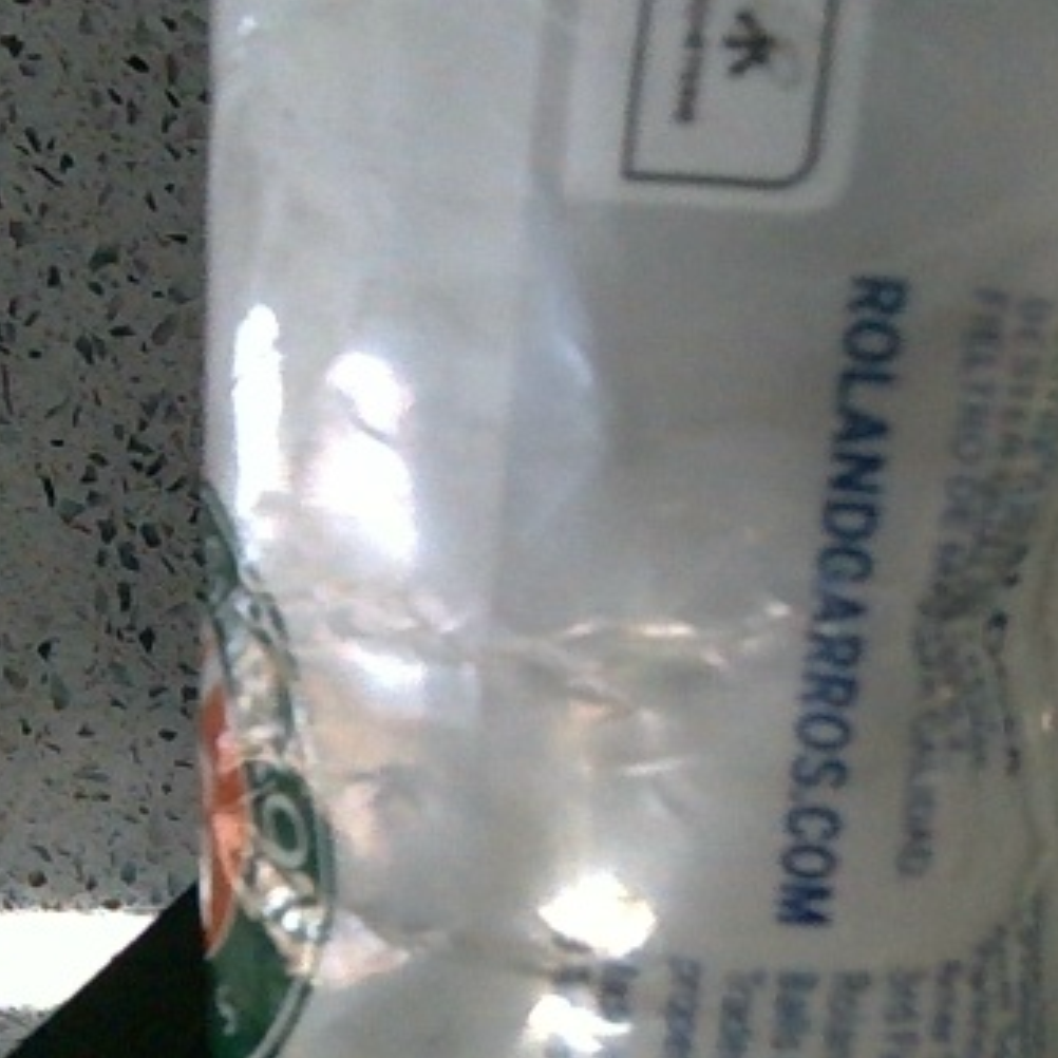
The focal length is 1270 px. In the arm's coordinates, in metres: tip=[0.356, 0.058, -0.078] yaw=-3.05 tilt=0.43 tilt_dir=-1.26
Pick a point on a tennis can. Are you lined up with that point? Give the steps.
Tennis can: at (650, 536)
Where the gripper would land: (718, 801)
Error right in the picture ≈ -0.004 m
Error up in the picture ≈ 0.025 m
Picture right, in the arm's axes = (cos(yaw), sin(yaw)) = (cos(-3.05), sin(-3.05)) = (-0.996, -0.091)
Picture up, in the arm's axes = (-sin(yaw), cos(yaw)) = (0.091, -0.996)
Move = error right × picture right + error up × picture up = -0.004 × (-0.996, -0.091) + 0.025 × (0.091, -0.996) = (0.006, -0.025) m
Goal = tip + move = (0.356, 0.058) + (0.006, -0.025) = (0.362, 0.033) m
Length of the move = √(0.006² + (-0.025)²) = 0.026 m
Lined up (within 0.02 m)? 0.026 ≥ 0.02, so no
